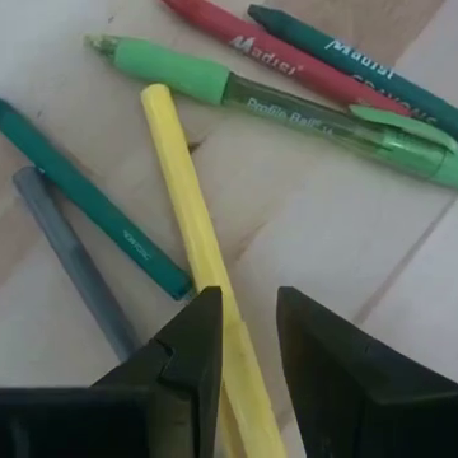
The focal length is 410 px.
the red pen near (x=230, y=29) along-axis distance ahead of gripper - 4.8 centimetres
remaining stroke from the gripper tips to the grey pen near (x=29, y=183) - 2.7 centimetres
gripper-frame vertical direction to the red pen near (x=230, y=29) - up
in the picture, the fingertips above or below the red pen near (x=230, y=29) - below
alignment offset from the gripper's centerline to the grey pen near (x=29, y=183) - left 6.6 centimetres, then up 2.6 centimetres
